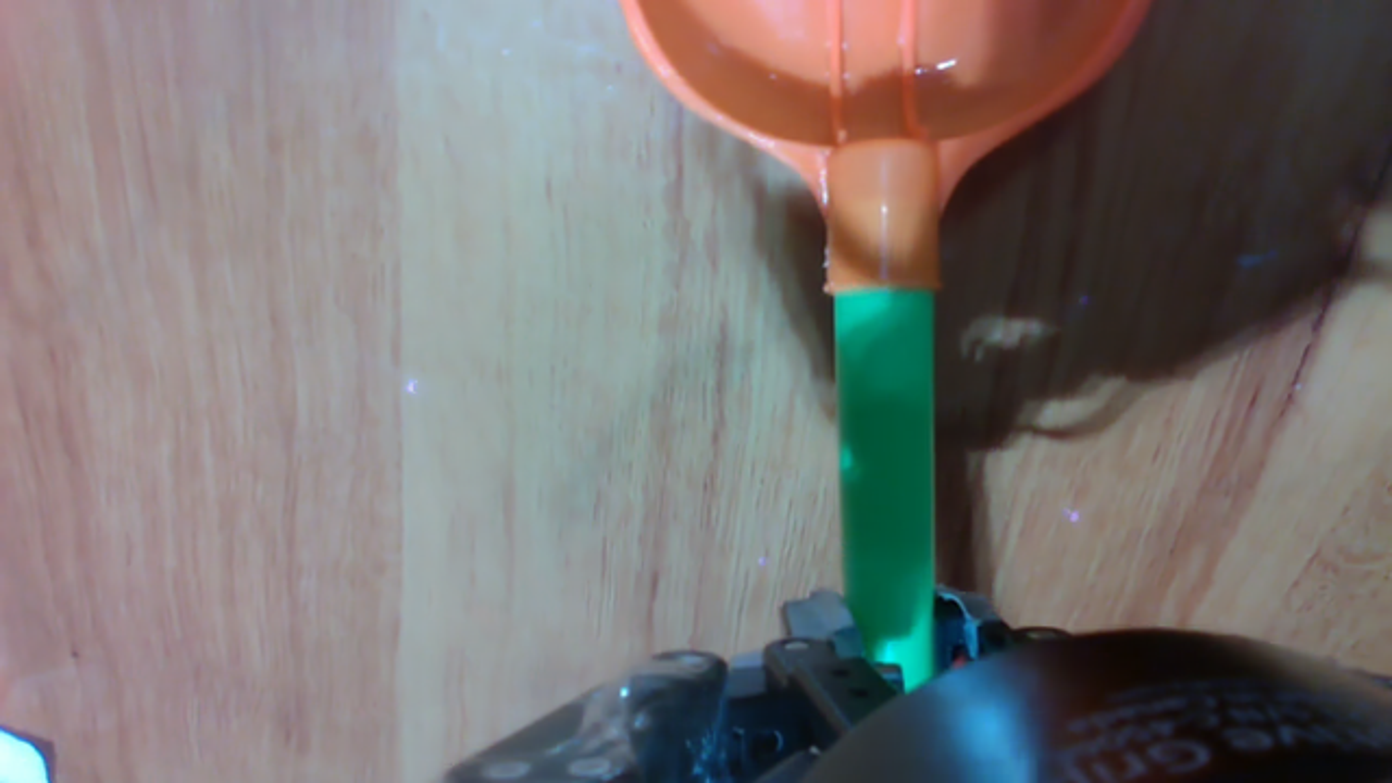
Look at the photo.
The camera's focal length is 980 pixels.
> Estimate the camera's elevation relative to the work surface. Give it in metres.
0.230 metres
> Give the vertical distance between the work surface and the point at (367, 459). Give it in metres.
0.000 metres
